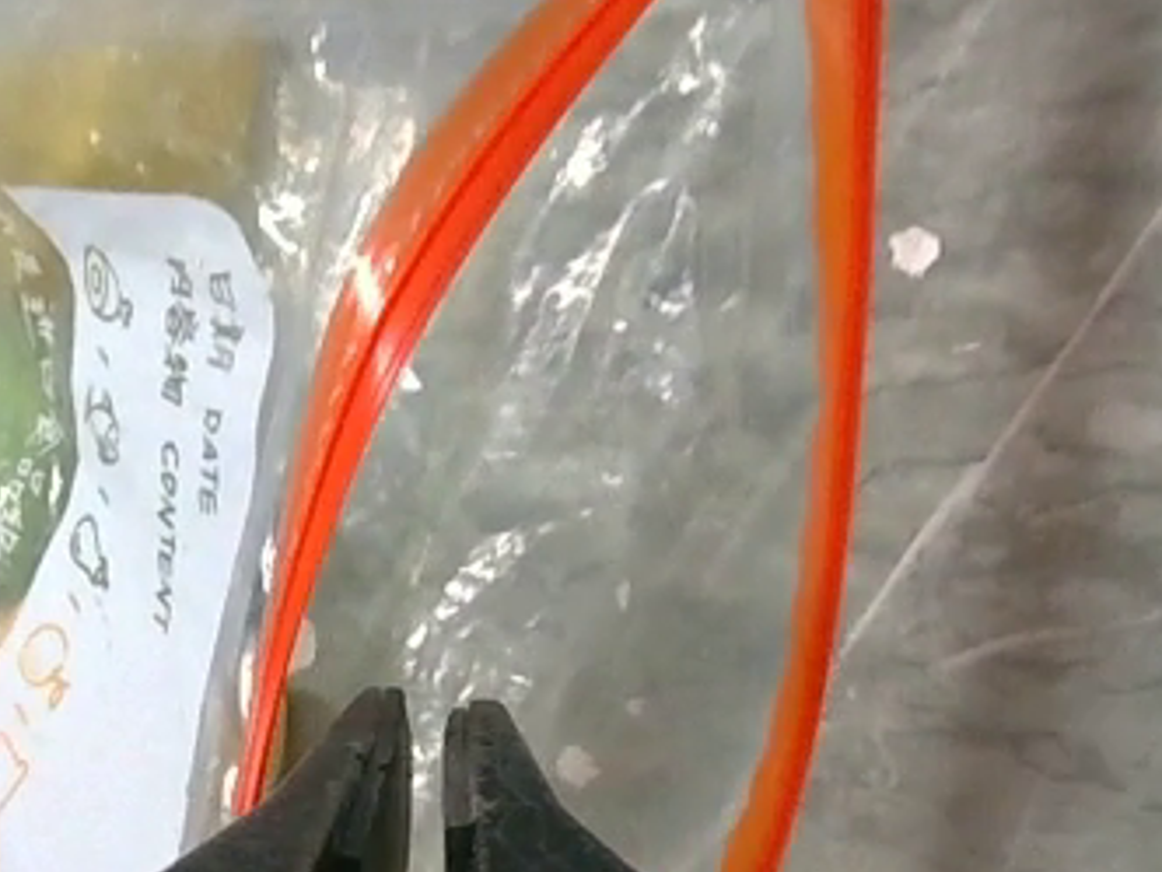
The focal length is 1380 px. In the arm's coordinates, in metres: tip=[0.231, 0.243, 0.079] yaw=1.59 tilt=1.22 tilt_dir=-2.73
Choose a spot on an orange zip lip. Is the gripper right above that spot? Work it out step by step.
Orange zip lip: pixel (848, 250)
Where the gripper would land: (797, 729)
Offset right in the picture ≈ 0.011 m
Offset up in the picture ≈ 0.069 m
Picture right, in the arm's axes = (cos(yaw), sin(yaw)) = (cos(1.59), sin(1.59)) = (-0.019, 1.000)
Picture up, in the arm's axes = (-sin(yaw), cos(yaw)) = (-1.000, -0.019)
Move = offset right × picture right + offset up × picture up = 0.011 × (-0.019, 1.000) + 0.069 × (-1.000, -0.019) = (-0.069, 0.010) m
Target = tip + move = (0.231, 0.243) + (-0.069, 0.010) = (0.162, 0.253) m
Length of the move = √((-0.069)² + 0.010²) = 0.070 m
Lined up (within 0.02 m)? 0.070 ≥ 0.02, so no
